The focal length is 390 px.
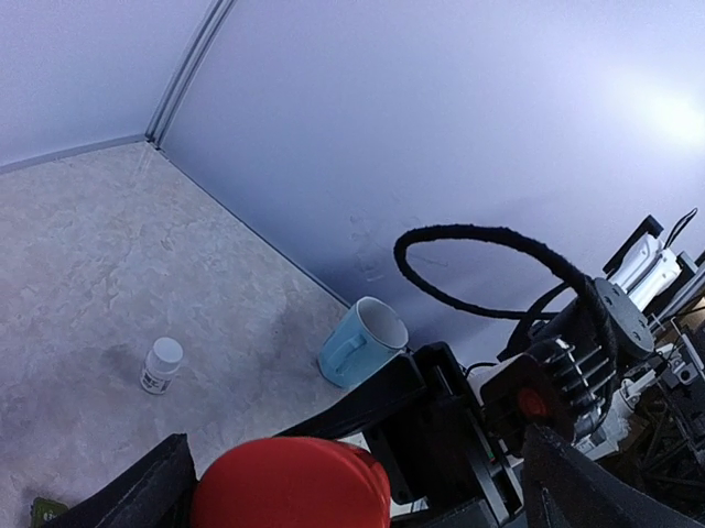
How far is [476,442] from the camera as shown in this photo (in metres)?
0.160

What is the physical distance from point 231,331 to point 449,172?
428 millimetres

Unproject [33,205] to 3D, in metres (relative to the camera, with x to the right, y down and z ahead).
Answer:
(-0.416, -0.077, 0.382)

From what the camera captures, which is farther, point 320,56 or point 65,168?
point 320,56

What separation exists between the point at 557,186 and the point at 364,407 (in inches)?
22.89

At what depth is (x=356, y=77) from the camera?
1.996 ft

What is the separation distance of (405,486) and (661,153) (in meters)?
0.684

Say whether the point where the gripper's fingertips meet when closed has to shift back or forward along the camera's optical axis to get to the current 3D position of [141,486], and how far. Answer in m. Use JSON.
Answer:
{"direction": "back", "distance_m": 0.028}

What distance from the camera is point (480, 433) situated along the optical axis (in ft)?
0.546

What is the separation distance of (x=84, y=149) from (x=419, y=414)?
65.8 cm

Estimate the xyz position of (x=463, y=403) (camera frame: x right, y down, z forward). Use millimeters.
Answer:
(52, 66, 174)

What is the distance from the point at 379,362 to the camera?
47.0 cm

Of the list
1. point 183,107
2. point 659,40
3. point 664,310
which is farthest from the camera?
point 183,107

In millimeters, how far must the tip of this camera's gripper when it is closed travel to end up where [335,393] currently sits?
428

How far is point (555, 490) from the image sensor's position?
73mm

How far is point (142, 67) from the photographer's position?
21.77 inches

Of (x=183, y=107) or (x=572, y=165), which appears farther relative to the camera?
(x=183, y=107)

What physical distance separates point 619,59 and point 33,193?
2.979 feet

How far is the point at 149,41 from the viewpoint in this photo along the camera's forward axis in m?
0.518

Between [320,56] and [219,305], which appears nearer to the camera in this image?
[219,305]

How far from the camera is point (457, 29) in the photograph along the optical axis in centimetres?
53.6

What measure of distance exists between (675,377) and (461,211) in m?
0.657

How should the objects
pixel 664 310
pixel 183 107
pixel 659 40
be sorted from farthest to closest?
pixel 183 107 → pixel 664 310 → pixel 659 40

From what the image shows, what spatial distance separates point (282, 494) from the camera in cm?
8.3

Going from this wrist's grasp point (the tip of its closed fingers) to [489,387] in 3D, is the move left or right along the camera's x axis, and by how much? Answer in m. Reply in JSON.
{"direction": "right", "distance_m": 0.051}

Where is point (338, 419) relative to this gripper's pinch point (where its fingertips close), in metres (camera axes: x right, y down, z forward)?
(-0.008, 0.016, 0.064)

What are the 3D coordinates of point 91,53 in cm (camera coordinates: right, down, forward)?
(-38.9, -31.4, 42.6)
